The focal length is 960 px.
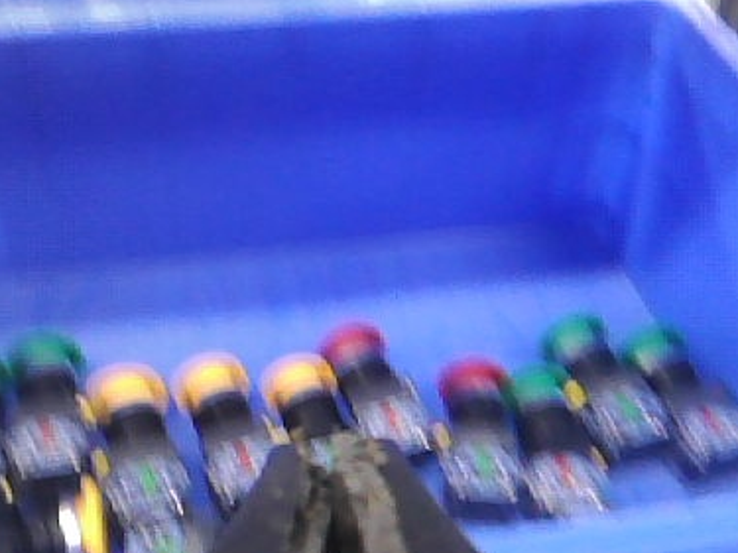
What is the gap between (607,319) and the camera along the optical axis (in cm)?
56.6

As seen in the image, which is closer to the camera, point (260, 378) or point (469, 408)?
point (469, 408)

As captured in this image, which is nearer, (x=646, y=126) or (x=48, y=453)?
(x=48, y=453)

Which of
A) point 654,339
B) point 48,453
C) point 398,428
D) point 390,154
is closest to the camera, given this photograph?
point 48,453

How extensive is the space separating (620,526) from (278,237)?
1.098ft

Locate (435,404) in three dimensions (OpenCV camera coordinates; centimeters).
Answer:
(3.5, 6.8, 51.2)

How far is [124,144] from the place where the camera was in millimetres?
511

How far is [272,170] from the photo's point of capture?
1.783 ft

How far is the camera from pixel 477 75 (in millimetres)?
531

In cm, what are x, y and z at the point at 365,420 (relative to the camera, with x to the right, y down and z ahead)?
(-0.2, 7.0, 46.8)

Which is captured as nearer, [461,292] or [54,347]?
[54,347]

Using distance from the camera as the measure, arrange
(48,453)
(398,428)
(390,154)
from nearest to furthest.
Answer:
(48,453) < (398,428) < (390,154)

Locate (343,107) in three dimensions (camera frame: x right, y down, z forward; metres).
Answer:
(-0.014, -0.092, 0.526)

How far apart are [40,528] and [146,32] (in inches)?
9.38

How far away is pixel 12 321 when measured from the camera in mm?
534

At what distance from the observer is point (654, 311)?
1.858 ft

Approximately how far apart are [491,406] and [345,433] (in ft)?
0.242

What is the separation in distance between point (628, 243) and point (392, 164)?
0.498 feet

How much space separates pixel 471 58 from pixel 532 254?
0.140 meters

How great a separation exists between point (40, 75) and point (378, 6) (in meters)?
0.173

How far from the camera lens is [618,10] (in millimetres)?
523

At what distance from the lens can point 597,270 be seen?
23.52 inches

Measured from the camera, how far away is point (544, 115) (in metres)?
0.560
